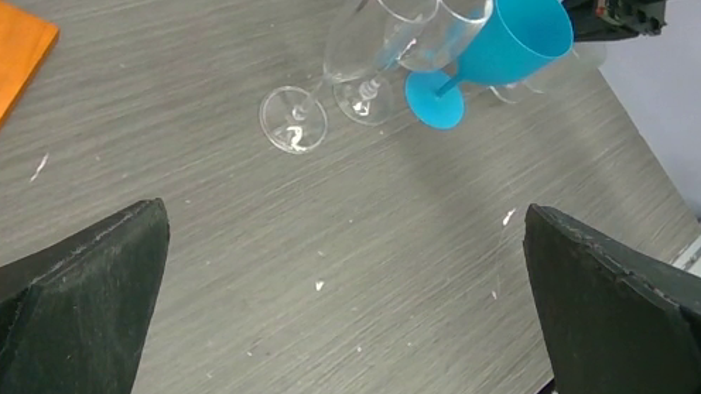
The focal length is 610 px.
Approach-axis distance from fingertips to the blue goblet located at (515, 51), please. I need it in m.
About 0.312 metres.

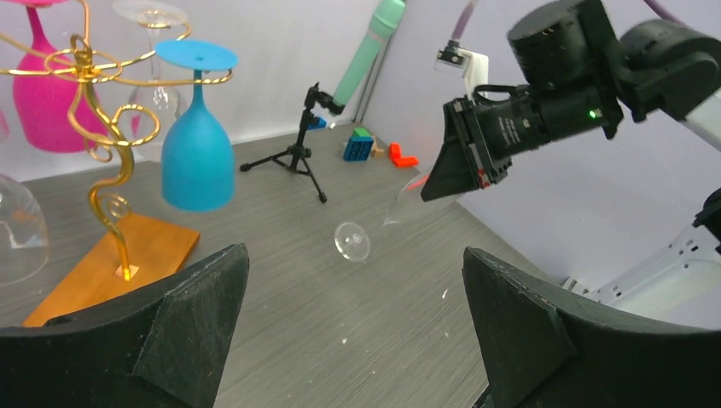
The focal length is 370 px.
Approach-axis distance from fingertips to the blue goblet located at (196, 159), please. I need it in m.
About 0.204 metres.

